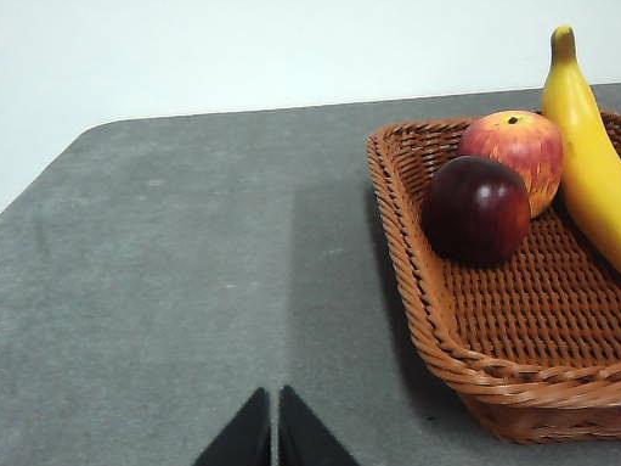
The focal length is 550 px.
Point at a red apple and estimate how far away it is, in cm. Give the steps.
Pixel: (520, 149)
Edge pixels: (481, 117), (558, 182)
Size in the image = √((558 − 481)² + (182 − 117)²) = 101 px
Real size ≈ 6.6 cm
Depth = focal length × real size / size in the image = 550 × 6.6 / 101 = 35.9 cm
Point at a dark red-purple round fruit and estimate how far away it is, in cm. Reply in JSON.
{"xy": [475, 211], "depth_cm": 32.3}
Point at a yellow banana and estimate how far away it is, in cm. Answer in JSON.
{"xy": [597, 174], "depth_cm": 35.0}
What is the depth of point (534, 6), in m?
0.64
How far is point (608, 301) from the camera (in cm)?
31.1
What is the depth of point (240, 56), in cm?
67.1
